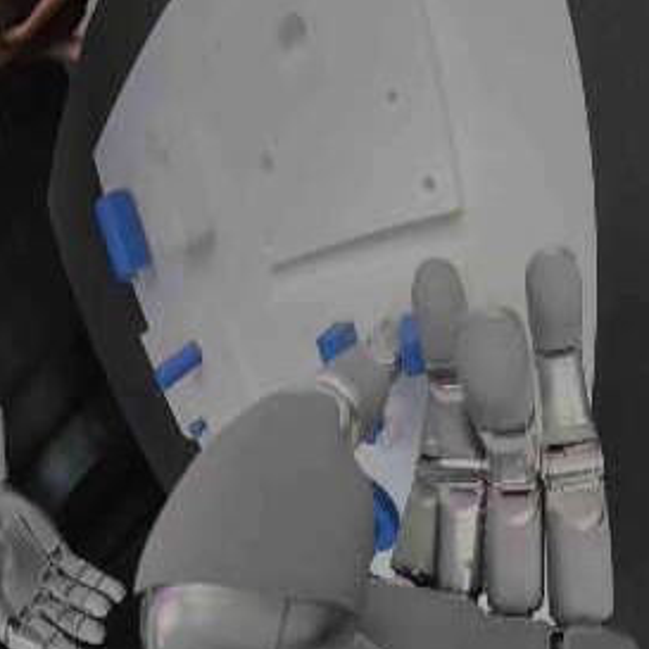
Measured from the camera, the spot at (410, 105) is 113 mm away.
In the depth comparison of the spot at (588, 136) and the spot at (124, 105), the closer one is the spot at (588, 136).
The estimated distance from the spot at (588, 136) to the spot at (410, 105) is 65 mm.
The vector from the spot at (124, 105) to the spot at (257, 307) has a length of 194 mm.
